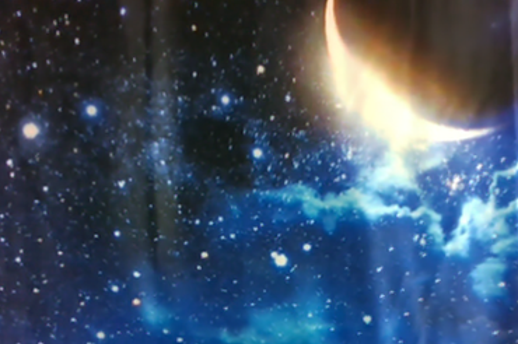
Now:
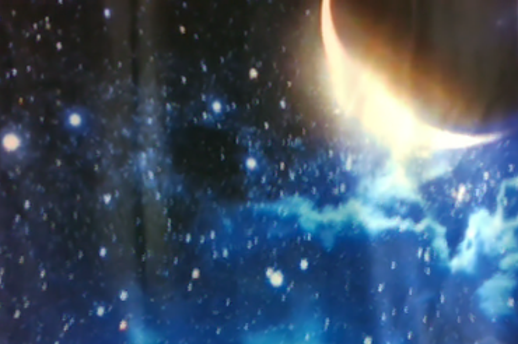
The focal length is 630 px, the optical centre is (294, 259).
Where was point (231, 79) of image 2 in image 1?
[239, 74]
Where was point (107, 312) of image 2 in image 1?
[121, 289]
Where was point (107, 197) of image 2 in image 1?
[121, 183]
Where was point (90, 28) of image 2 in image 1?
[106, 25]
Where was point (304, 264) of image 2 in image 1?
[307, 247]
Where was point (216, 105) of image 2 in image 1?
[225, 99]
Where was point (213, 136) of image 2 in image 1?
[221, 127]
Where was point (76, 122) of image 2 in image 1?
[92, 113]
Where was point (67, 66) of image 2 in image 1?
[85, 60]
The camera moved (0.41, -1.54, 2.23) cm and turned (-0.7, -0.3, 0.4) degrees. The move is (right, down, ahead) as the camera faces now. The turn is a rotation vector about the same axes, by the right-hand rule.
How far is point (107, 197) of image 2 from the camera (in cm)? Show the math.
Match in image 1: (121, 183)
Lens distortion: small
Corrected for the turn = (121, 183) rotated by (0.7, 0.3, -0.4) degrees = (124, 176)
Shift in y = 176 - 197 = -21 px
Pixels from centre = 176 - 259 = -83 px
Depth = (focal length · move down - pixels from centre · move ahead) / shift = (630 · (-1.54) - (-83) · 2.23) / (-21) = (-970.2 - (-185.09)) / (-21) = -785.11 / (-21) = 37.4 cm
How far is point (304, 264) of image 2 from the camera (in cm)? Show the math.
Match in image 1: (307, 247)
Lens distortion: small
Corrected for the turn = (307, 247) rotated by (0.7, 0.3, -0.4) degrees = (310, 239)
Shift in y = 239 - 264 = -25 px
Pixels from centre = 239 - 259 = -20 px
Depth = (focal length · move down - pixels from centre · move ahead) / shift = (630 · (-1.54) - (-20) · 2.23) / (-25) = (-970.2 - (-44.6)) / (-25) = -925.6 / (-25) = 37.0 cm
